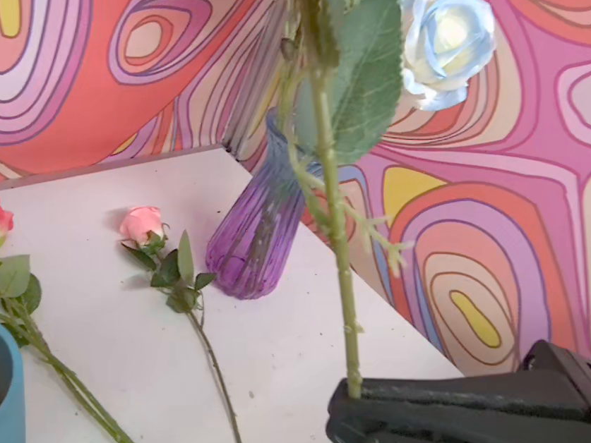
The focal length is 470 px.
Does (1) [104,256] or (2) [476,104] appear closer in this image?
(1) [104,256]

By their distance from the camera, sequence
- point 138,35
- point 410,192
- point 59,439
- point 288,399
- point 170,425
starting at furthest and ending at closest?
point 410,192, point 138,35, point 288,399, point 170,425, point 59,439

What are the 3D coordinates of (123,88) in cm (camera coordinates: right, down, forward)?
(-25.9, -18.6, 67.4)

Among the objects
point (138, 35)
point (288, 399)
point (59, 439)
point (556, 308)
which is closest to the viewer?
point (59, 439)

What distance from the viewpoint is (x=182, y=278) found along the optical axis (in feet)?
1.85

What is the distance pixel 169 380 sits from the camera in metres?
0.48

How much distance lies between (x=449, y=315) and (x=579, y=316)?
168 mm

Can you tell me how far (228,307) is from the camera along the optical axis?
0.60 meters

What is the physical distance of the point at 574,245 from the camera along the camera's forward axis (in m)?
0.67

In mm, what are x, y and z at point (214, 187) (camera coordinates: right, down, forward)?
(-140, -53, 782)

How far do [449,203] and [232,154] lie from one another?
0.42 m

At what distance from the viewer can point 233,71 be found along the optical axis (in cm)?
84.0

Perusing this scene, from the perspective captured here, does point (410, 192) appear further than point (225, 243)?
Yes

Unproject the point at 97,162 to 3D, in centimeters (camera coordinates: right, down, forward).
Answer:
(-31.8, -8.8, 71.4)

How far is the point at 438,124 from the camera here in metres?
0.73

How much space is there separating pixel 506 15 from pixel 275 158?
14.42 inches

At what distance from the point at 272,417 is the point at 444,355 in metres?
0.39

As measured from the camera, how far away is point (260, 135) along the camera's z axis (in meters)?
0.92

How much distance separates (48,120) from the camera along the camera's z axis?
60.3 centimetres

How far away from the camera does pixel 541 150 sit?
66.6 centimetres

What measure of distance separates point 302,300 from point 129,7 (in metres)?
0.45

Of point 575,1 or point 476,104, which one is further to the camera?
point 476,104

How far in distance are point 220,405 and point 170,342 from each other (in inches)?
3.35
